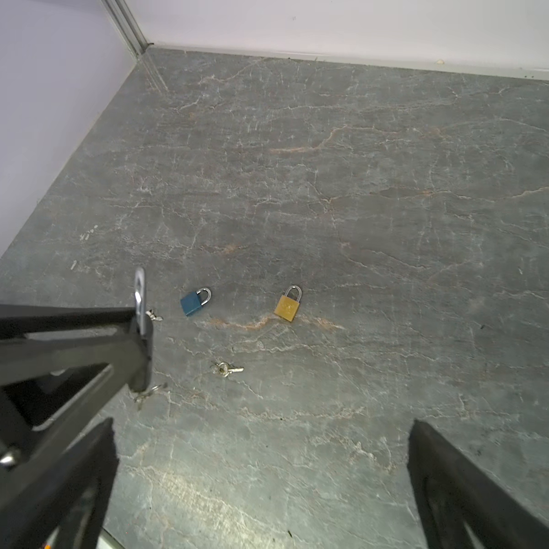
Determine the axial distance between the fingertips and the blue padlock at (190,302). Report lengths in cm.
28.8

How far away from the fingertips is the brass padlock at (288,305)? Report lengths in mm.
287

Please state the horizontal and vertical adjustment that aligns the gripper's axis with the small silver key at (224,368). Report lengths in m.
0.042 left, 0.191 down

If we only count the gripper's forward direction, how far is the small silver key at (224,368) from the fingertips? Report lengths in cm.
22.3

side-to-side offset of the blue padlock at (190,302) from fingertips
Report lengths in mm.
91 left

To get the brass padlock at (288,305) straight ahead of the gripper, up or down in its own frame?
down

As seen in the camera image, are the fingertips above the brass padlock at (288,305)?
no

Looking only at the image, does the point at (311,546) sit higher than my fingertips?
no

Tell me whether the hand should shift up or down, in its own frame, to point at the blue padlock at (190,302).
down

